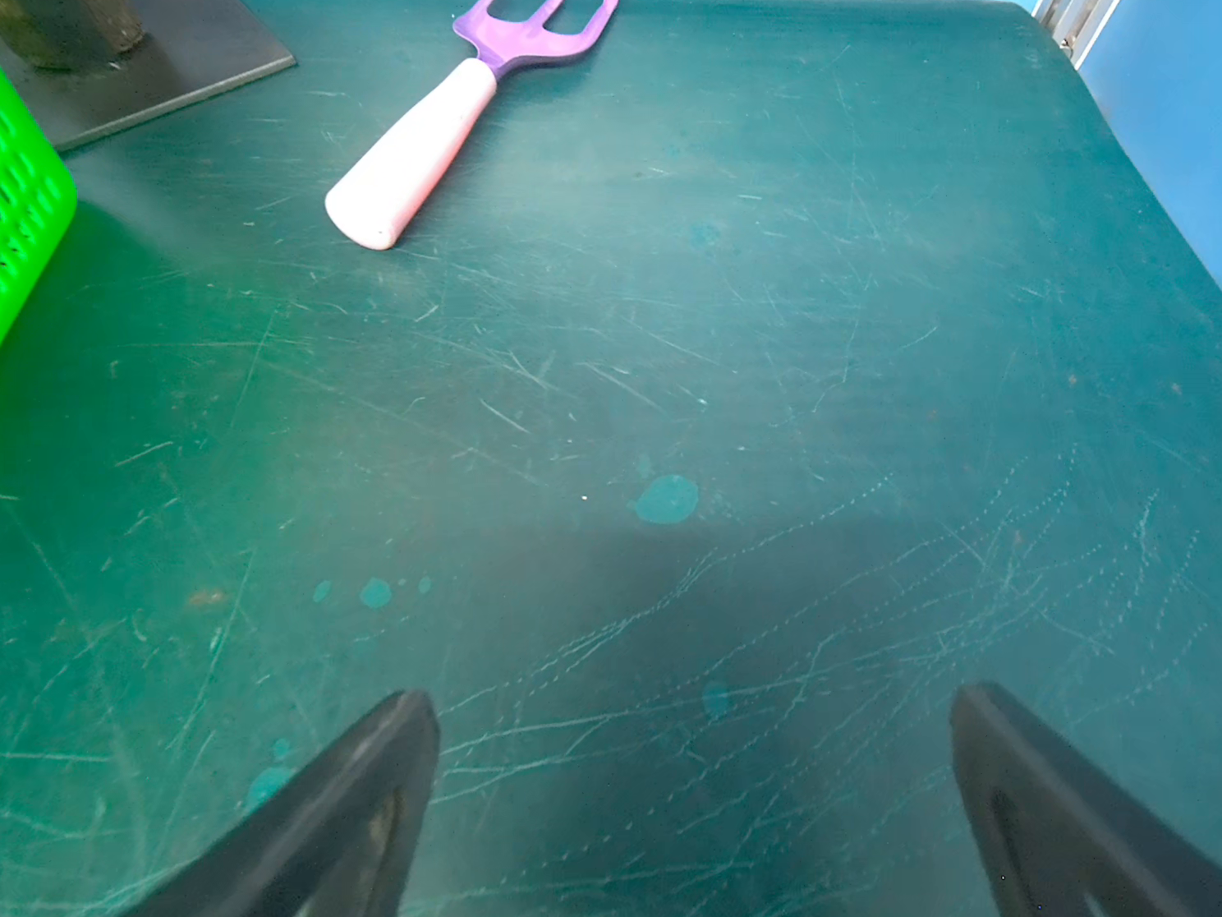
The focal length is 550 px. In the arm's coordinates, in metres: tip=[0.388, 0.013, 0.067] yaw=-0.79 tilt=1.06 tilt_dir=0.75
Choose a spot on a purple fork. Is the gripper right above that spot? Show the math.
Purple fork: pixel (374, 200)
Where the gripper would land: (669, 768)
Error right in the image ≈ -0.118 m
Error up in the image ≈ 0.173 m
Image right, in the arm's axes = (cos(yaw), sin(yaw)) = (cos(-0.79), sin(-0.79)) = (0.704, -0.710)
Image up, in the arm's axes = (-sin(yaw), cos(yaw)) = (0.710, 0.704)
Move = error right * image right + error up * image up = -0.118 * (0.704, -0.710) + 0.173 * (0.710, 0.704) = (0.040, 0.206) m
Target = tip + move = (0.388, 0.013) + (0.040, 0.206) = (0.428, 0.219) m
Length of the move = sqrt(0.040^2 + 0.206^2) = 0.210 m
Lined up (within 0.02 m)? 0.210 >= 0.02, so no
